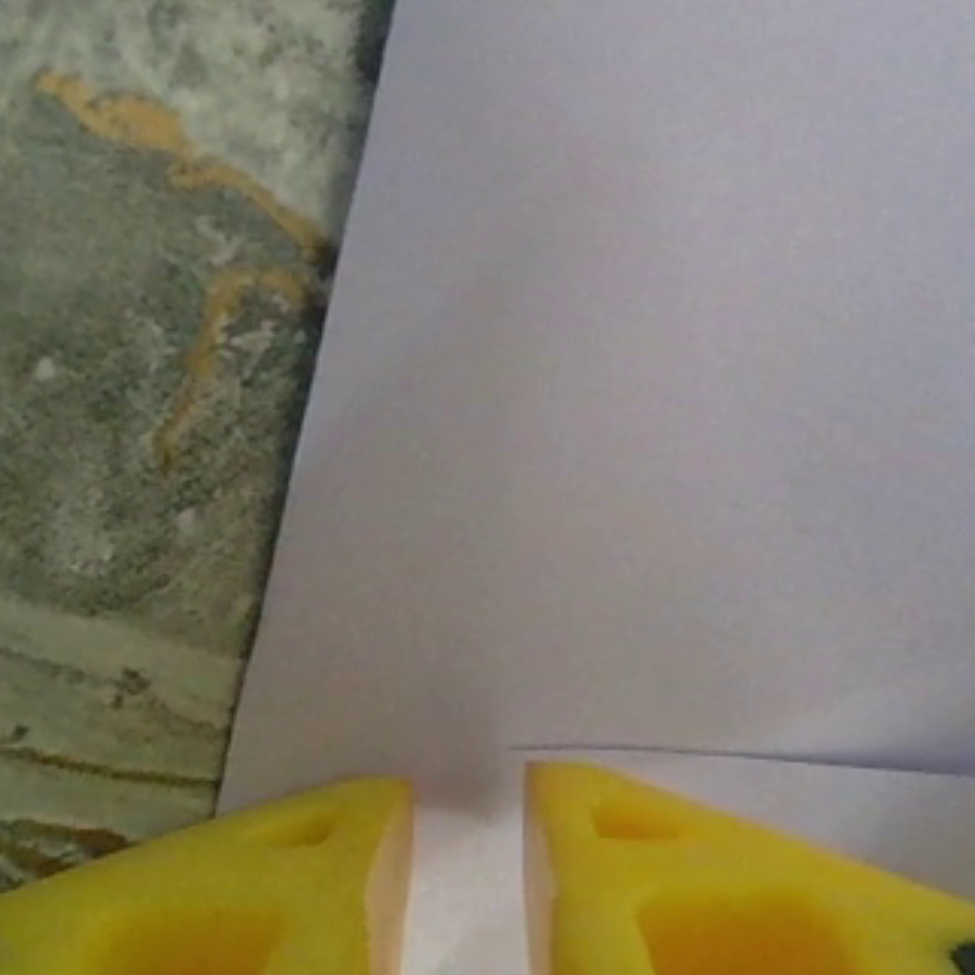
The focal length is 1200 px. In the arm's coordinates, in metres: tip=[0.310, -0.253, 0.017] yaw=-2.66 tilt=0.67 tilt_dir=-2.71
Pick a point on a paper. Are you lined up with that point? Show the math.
Paper: at (876, 174)
Spot straight below the gripper: (448, 827)
Gap right in the image ≈ 0.038 m
Gap up in the image ≈ 0.047 m
Image right, in the arm's axes = (cos(yaw), sin(yaw)) = (cos(-2.66), sin(-2.66)) = (-0.886, -0.463)
Image up, in the arm's axes = (-sin(yaw), cos(yaw)) = (0.463, -0.886)
Move = gap right * image right + gap up * image up = 0.038 * (-0.886, -0.463) + 0.047 * (0.463, -0.886) = (-0.012, -0.059) m
New position = tip + move = (0.310, -0.253) + (-0.012, -0.059) = (0.298, -0.312) m
Length of the move = sqrt((-0.012)^2 + (-0.059)^2) = 0.060 m
Lined up (within 0.02 m)? 0.060 >= 0.02, so no
